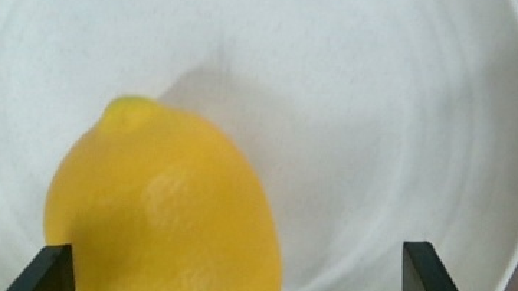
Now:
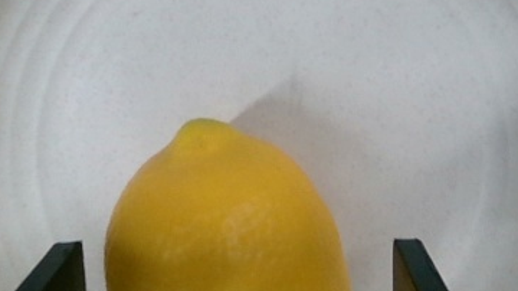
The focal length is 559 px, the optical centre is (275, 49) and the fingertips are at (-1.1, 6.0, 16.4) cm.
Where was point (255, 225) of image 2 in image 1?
[173, 194]
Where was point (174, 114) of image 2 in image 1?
[112, 88]
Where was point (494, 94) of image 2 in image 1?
[411, 53]
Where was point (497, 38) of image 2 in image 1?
[410, 0]
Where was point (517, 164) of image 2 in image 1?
[434, 117]
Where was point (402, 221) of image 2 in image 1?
[330, 174]
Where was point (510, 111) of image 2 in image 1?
[426, 68]
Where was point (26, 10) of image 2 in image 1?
out of view
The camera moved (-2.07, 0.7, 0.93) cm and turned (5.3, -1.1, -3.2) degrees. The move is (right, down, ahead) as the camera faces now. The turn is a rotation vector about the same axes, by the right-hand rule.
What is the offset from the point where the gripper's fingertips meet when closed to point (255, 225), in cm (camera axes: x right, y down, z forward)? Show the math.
In image 1: (173, 194)
Lens distortion: small
With the camera's turn undone = (173, 194) rotated by (-5.3, 1.1, 3.2) degrees = (172, 244)
Parallax in x = 172 - 255 = -83 px
Pixels from centre = 172 - 275 = -103 px
Depth = (focal length * move right - pixels from centre * move ahead) / parallax = (559 * (-2.07) - (-103) * 0.93) / (-83) = (-1157.13 - (-95.79)) / (-83) = -1061.34 / (-83) = 12.8 cm
Right of the camera = (x - centre x) * depth / focal length = (255 - 275) * 12.8 / 559 = -0.5 cm
Down from the camera = (y - centre y) * depth / focal length = (225 - 49) * 12.8 / 559 = 4.0 cm
Offset = (right, down, depth) - fingertips = (-0.5, 4.0, 12.8) - (-1.1, 6.0, 16.4) = (0.6, -2.0, -3.6) cm
Between the fingers? no
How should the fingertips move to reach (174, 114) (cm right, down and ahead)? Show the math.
In image 1: (112, 88)
Lens distortion: small
With the camera's turn undone = (112, 88) rotated by (-5.3, 1.1, 3.2) degrees = (119, 131)
Parallax in x = 119 - 174 = -55 px
Pixels from centre = 119 - 275 = -156 px
Depth = (focal length * move right - pixels from centre * move ahead) / parallax = (559 * (-2.07) - (-156) * 0.93) / (-55) = (-1157.13 - (-145.08)) / (-55) = -1012.05 / (-55) = 18.4 cm
Right of the camera = (x - centre x) * depth / focal length = (174 - 275) * 18.4 / 559 = -3.3 cm
Down from the camera = (y - centre y) * depth / focal length = (114 - 49) * 18.4 / 559 = 2.1 cm
Offset = (right, down, depth) - fingertips = (-3.3, 2.1, 18.4) - (-1.1, 6.0, 16.4) = (-2.2, -3.9, 2.0) cm
Between the fingers? no
